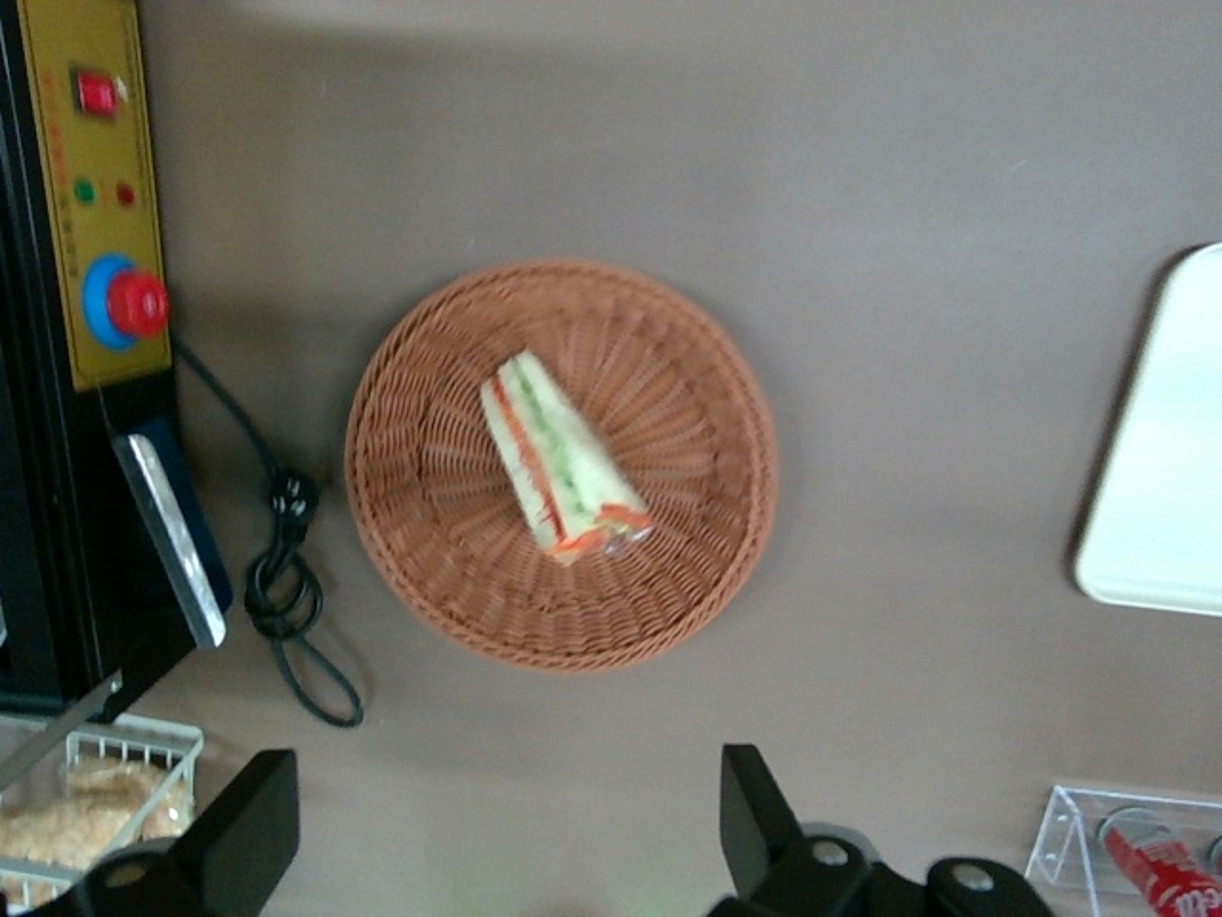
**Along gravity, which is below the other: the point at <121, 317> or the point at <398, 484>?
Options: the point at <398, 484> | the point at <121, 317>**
the point at <398, 484>

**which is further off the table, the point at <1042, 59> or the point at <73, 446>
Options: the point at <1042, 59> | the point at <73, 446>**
the point at <73, 446>

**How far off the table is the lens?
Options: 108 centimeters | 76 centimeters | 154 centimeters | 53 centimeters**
53 centimeters

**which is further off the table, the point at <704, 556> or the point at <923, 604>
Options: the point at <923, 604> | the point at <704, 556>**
the point at <704, 556>

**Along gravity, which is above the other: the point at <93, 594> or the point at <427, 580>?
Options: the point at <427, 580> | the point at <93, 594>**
the point at <93, 594>

